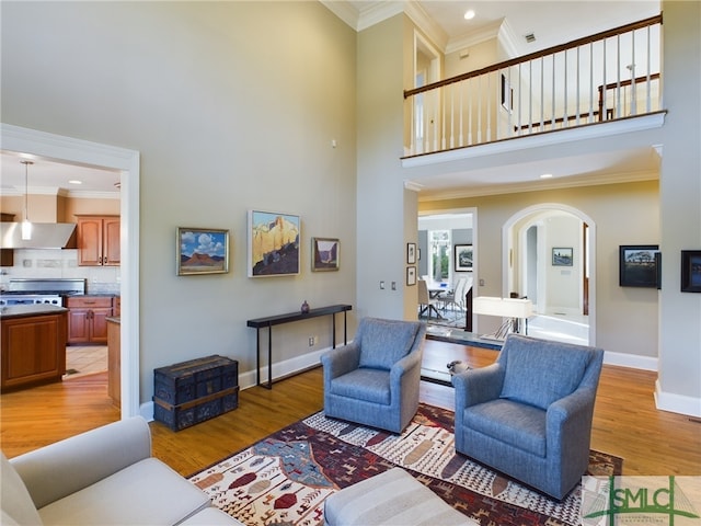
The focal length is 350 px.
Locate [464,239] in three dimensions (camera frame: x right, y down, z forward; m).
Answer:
(3.86, -0.79, 11.84)

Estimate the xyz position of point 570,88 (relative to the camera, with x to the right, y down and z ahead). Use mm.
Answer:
(4946, -3935, 7902)

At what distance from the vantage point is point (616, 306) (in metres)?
5.17

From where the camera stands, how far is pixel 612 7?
5.54 m

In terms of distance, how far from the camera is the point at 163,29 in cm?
334

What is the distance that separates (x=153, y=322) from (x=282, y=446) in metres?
1.67

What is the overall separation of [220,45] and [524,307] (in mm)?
4254

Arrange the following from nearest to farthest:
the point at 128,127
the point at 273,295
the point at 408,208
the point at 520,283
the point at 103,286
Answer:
the point at 128,127 → the point at 273,295 → the point at 408,208 → the point at 103,286 → the point at 520,283

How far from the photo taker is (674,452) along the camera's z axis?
9.20ft

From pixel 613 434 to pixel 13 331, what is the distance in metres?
6.25

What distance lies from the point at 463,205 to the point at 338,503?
19.5ft

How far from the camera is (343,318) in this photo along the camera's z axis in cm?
563

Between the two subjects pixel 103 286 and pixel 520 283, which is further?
pixel 520 283

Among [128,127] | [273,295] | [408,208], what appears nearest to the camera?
[128,127]

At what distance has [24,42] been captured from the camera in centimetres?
258

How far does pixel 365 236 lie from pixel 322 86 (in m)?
2.33

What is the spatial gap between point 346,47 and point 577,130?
3.69 meters

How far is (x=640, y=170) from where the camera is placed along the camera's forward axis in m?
4.72

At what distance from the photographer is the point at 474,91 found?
6.23 metres

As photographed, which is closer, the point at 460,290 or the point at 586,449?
the point at 586,449

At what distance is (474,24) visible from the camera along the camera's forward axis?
6105mm

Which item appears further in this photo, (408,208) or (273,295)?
(408,208)

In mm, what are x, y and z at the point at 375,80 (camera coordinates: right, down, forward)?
(396, -2930, 5637)
